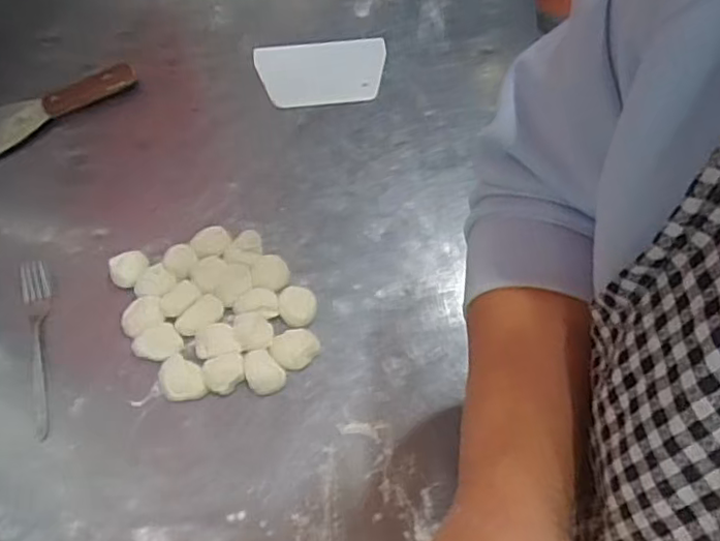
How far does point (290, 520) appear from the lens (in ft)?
1.62

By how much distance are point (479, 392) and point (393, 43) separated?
1.900 ft

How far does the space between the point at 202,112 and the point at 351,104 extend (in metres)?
0.16

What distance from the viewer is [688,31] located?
0.21m

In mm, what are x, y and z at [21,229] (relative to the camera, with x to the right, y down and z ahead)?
(-321, -39, 614)

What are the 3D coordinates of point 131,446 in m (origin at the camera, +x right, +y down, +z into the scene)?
(-0.183, 0.141, 0.525)

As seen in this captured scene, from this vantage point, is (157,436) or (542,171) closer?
(542,171)

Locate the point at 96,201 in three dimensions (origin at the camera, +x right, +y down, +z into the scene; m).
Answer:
(-0.259, -0.068, 0.637)

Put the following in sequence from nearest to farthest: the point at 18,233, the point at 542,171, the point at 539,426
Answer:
the point at 539,426 < the point at 542,171 < the point at 18,233

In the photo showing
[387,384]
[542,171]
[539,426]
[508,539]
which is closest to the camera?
[508,539]

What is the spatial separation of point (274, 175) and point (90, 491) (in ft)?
1.11

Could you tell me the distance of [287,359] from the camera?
0.55 meters

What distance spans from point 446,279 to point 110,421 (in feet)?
1.02

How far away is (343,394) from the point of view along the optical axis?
1.780 feet

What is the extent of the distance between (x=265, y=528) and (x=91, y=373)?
19.9cm

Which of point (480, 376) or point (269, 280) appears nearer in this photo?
point (480, 376)

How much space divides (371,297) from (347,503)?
0.18 metres

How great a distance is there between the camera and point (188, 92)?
2.399 ft

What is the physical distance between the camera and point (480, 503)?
0.26 m

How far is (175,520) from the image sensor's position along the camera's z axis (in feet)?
1.61

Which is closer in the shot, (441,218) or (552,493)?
(552,493)

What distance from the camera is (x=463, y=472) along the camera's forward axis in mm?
274

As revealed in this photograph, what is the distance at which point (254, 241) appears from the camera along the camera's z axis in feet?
1.96
